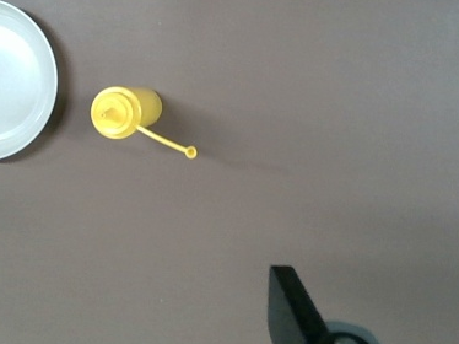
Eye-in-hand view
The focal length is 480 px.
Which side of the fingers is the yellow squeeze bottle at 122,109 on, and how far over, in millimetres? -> left by 25
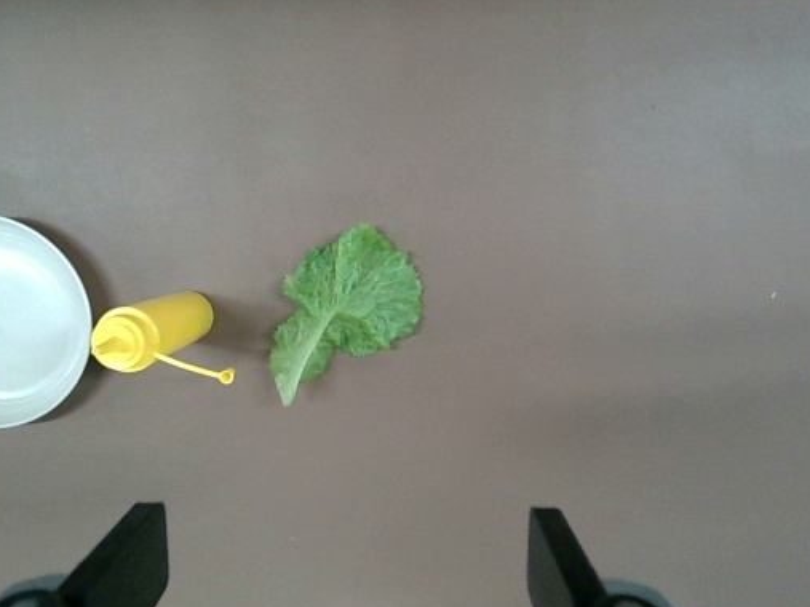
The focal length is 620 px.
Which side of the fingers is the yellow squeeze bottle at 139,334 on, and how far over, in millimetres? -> left by 165
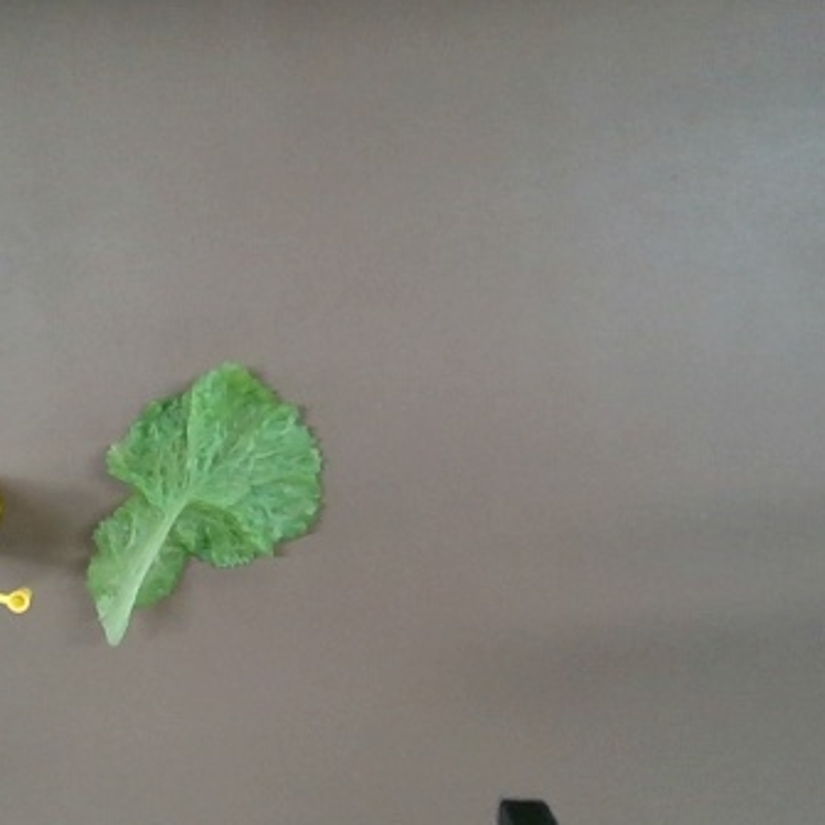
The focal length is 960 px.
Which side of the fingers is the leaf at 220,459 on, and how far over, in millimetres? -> left by 26
